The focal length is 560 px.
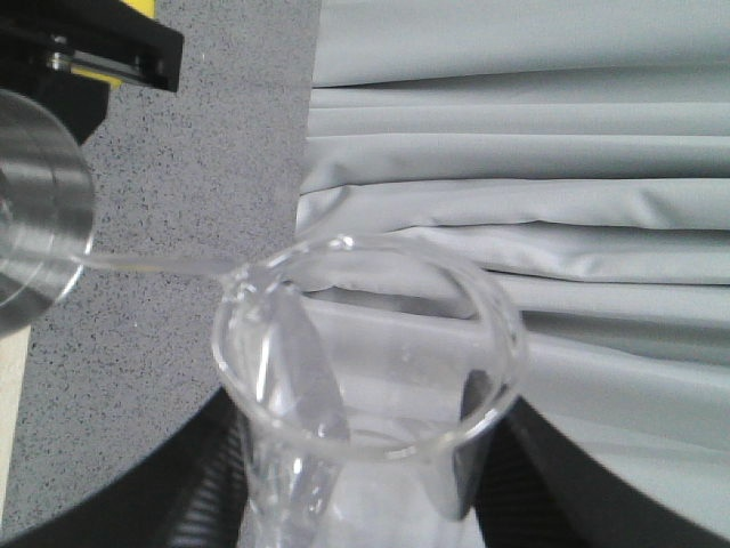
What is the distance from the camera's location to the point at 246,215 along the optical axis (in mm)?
510

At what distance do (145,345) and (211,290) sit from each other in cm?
8.4

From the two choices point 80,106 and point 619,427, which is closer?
point 80,106

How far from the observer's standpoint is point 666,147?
0.489m

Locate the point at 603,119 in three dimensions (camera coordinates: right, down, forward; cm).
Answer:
(21.3, -13.0, 51.1)

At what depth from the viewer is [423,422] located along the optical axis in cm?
13.0

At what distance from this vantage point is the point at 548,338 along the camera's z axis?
20.61 inches

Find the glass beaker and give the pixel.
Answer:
[365,378]

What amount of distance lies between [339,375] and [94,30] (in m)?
0.107

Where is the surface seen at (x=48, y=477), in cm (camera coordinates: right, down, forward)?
(-18.6, 12.5, 32.7)

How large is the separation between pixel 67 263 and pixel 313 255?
0.293ft

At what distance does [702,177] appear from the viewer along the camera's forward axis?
49.0 centimetres

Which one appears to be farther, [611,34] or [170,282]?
[611,34]

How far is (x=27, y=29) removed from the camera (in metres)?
0.120

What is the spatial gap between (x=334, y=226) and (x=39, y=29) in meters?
0.465

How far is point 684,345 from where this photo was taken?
1.623 feet

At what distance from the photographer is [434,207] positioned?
545 mm
